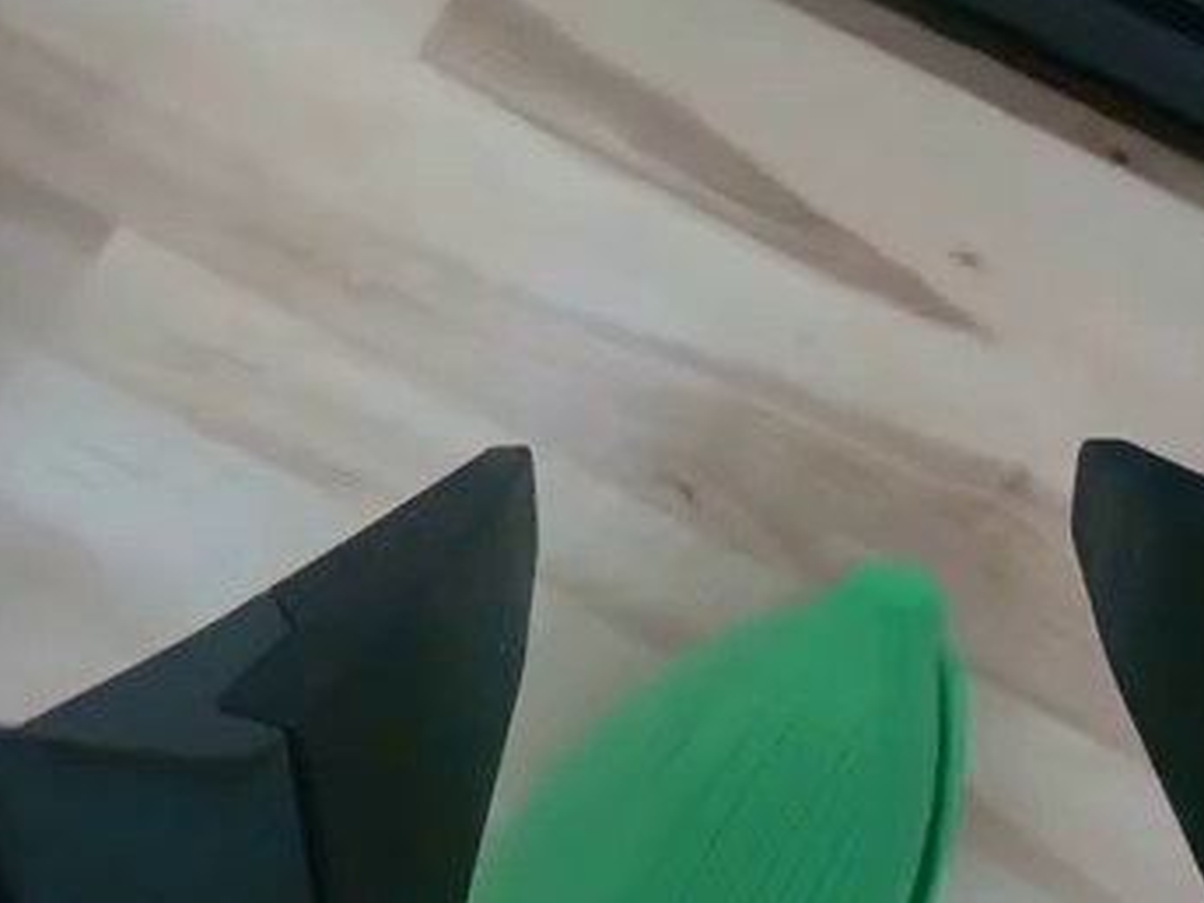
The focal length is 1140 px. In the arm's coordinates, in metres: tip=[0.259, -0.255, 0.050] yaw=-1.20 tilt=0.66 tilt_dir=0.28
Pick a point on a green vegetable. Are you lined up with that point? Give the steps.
Green vegetable: at (750, 747)
Going straight down, the gripper lands at: (740, 542)
Gap right in the image: about -0.003 m
Gap up in the image: about -0.026 m
Image right, in the arm's axes = (cos(yaw), sin(yaw)) = (cos(-1.20), sin(-1.20)) = (0.362, -0.932)
Image up, in the arm's axes = (-sin(yaw), cos(yaw)) = (0.932, 0.362)
Move = gap right * image right + gap up * image up = -0.003 * (0.362, -0.932) + (-0.026) * (0.932, 0.362) = (-0.025, -0.007) m
New position = tip + move = (0.259, -0.255) + (-0.025, -0.007) = (0.234, -0.262) m
Distance to move = sqrt((-0.025)^2 + (-0.007)^2) = 0.026 m
Lined up (within 0.02 m)? 0.026 >= 0.02, so no
